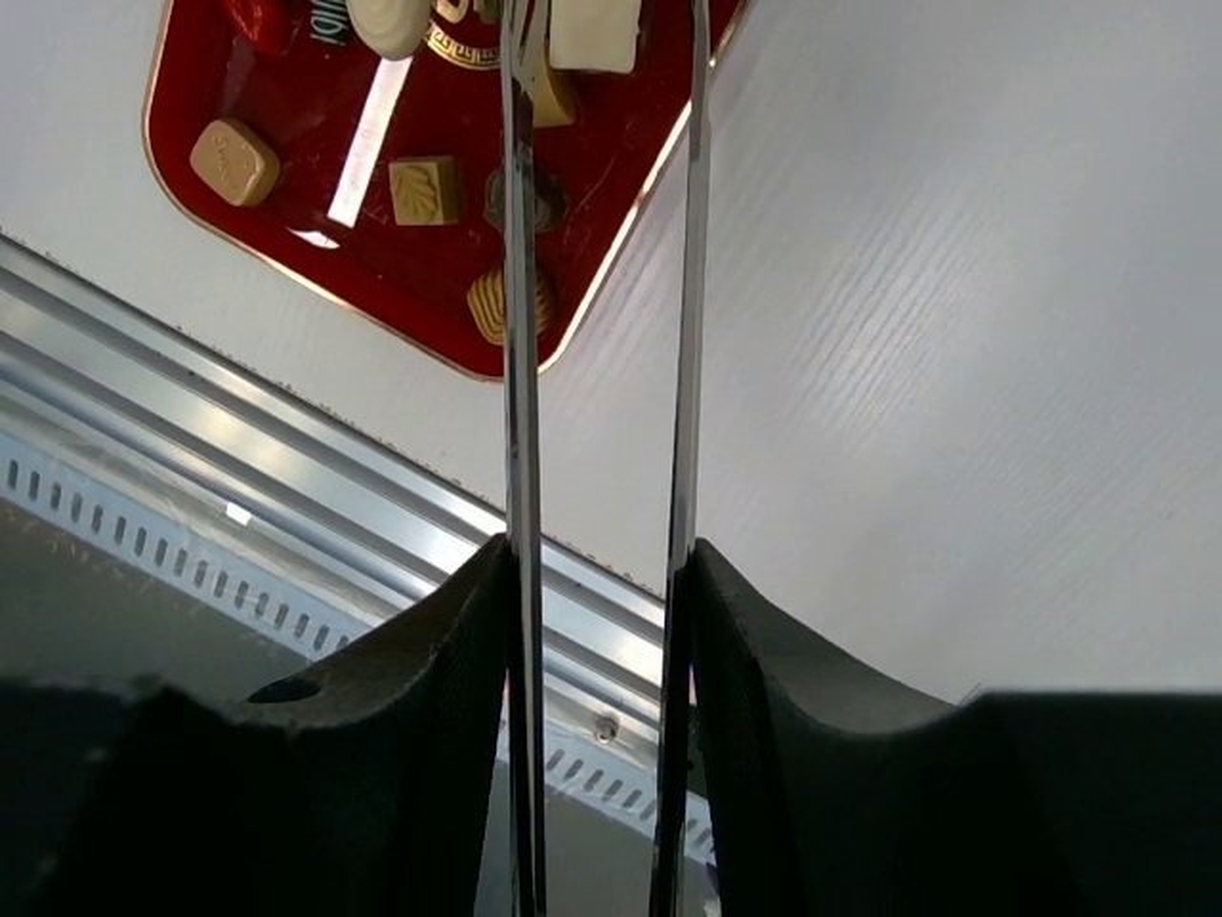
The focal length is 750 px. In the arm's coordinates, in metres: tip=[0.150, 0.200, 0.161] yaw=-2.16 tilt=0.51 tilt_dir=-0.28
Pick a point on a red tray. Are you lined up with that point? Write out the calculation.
Red tray: pixel (405, 276)
Where the gripper would land: (672, 361)
Gap right in the image ~ -0.102 m
Gap up in the image ~ 0.030 m
Image right, in the arm's axes = (cos(yaw), sin(yaw)) = (cos(-2.16), sin(-2.16)) = (-0.556, -0.831)
Image up, in the arm's axes = (-sin(yaw), cos(yaw)) = (0.831, -0.556)
Move = gap right * image right + gap up * image up = -0.102 * (-0.556, -0.831) + 0.030 * (0.831, -0.556) = (0.082, 0.068) m
New position = tip + move = (0.150, 0.200) + (0.082, 0.068) = (0.232, 0.268) m
Distance to move = sqrt(0.082**2 + 0.068**2) = 0.107 m
Lined up (within 0.02 m)? 0.107 >= 0.02, so no
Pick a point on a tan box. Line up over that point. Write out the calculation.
Tan box: pixel (426, 190)
Where the gripper would land: (672, 361)
Gap right in the image ~ -0.084 m
Gap up in the image ~ 0.061 m
Image right, in the arm's axes = (cos(yaw), sin(yaw)) = (cos(-2.16), sin(-2.16)) = (-0.556, -0.831)
Image up, in the arm's axes = (-sin(yaw), cos(yaw)) = (0.831, -0.556)
Move = gap right * image right + gap up * image up = -0.084 * (-0.556, -0.831) + 0.061 * (0.831, -0.556) = (0.097, 0.036) m
New position = tip + move = (0.150, 0.200) + (0.097, 0.036) = (0.247, 0.236) m
Distance to move = sqrt(0.097**2 + 0.036**2) = 0.103 m
Lined up before the move (within 0.02 m)? 0.103 >= 0.02, so no
